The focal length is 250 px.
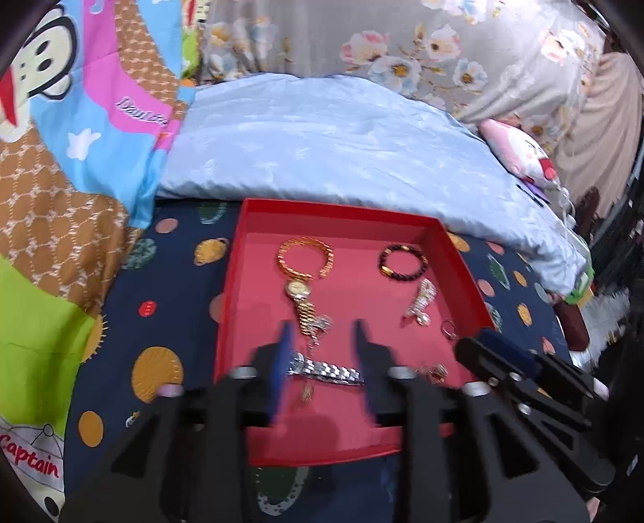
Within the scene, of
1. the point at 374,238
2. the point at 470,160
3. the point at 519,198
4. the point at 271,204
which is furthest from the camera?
the point at 470,160

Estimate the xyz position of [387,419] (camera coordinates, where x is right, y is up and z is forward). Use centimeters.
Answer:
(2.0, -4.7, 6.2)

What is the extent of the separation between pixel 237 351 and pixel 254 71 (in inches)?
41.47

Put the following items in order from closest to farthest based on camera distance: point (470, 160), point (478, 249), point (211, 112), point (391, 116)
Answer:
point (478, 249) < point (211, 112) < point (470, 160) < point (391, 116)

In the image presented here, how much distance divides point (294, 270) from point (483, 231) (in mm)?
336

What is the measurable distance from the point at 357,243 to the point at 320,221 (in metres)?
0.054

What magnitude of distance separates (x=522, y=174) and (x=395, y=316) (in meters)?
0.940

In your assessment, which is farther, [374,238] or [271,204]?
[374,238]

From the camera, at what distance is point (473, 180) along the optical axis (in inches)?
19.59

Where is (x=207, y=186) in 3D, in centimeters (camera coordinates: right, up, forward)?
(-14.6, 9.5, 28.1)

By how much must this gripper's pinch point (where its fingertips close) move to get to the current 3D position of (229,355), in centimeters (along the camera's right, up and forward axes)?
(-7.0, -3.7, 3.8)

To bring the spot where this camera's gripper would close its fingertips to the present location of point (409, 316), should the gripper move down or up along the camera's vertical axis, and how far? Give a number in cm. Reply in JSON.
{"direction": "down", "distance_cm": 2.2}

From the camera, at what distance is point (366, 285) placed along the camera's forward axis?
10.33 inches

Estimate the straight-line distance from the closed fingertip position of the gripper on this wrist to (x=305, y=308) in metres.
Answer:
0.091

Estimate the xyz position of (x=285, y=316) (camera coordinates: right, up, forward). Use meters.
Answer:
(-0.033, -0.051, 0.220)

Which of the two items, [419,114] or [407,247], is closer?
[407,247]

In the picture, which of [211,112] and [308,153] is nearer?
[308,153]

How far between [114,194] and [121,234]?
0.162 ft

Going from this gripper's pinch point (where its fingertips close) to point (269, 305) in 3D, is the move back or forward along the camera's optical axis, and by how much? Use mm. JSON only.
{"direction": "forward", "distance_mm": 95}

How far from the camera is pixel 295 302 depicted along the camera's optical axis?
0.226 m

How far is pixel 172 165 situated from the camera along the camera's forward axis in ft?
0.942

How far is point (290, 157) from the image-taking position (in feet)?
1.144

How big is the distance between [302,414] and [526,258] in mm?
533

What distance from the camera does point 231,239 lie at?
274 mm

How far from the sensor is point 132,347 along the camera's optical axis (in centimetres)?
16.6

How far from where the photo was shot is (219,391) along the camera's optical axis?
0.065 meters

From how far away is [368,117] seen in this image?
610mm
